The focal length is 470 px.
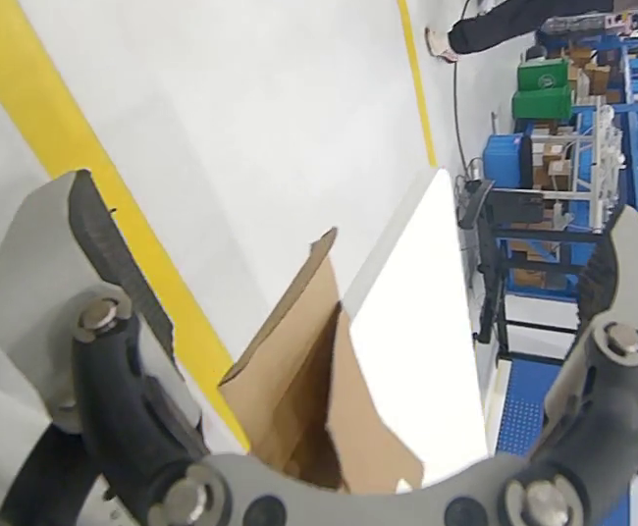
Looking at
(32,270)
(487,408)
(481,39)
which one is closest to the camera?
(32,270)

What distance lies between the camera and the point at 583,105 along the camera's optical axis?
3803 millimetres

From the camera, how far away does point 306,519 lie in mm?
64

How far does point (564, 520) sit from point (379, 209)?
5.582ft

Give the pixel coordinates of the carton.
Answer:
(320, 390)

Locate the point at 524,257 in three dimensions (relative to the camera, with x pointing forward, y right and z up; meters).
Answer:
(3.000, 1.347, 0.025)

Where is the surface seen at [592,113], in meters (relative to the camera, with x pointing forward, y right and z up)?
(3.549, 2.270, 1.220)

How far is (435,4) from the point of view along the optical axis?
6.628ft

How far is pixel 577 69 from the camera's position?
13.562 feet

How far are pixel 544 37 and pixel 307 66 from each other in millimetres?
4587

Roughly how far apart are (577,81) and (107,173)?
4.545m

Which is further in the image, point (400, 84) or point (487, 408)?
point (487, 408)

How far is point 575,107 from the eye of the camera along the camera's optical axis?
3.721 meters

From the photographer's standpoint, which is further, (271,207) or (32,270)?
(271,207)

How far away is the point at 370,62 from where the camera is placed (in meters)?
1.544

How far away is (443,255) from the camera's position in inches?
14.68

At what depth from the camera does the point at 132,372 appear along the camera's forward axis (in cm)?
8.3

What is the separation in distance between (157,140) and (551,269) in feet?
8.745
